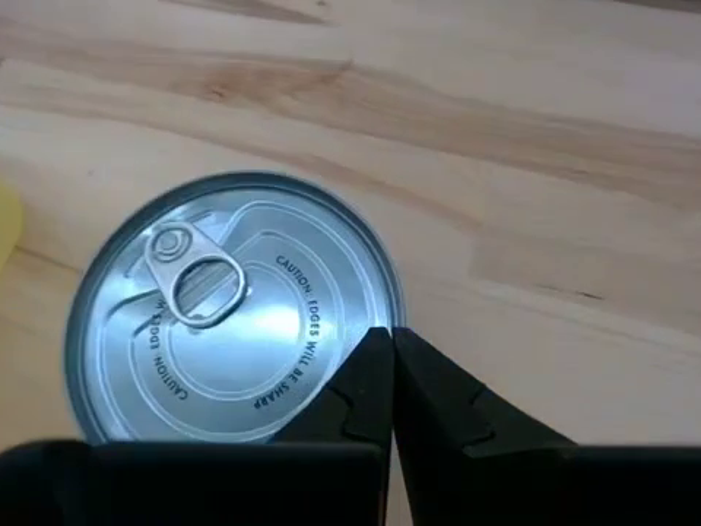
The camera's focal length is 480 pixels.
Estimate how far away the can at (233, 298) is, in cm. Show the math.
Physical size ≈ 9.6 cm
Opposite edges: (82, 429), (342, 205)
Apparent size = √((342 − 82)² + (429 − 205)²) = 343 px
Distance from the camera = focal length × physical size / apparent size = 480 × 9.6 / 343 = 13.4 cm
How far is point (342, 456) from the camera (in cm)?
3.5
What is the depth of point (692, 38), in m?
0.184
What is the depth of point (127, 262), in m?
0.144
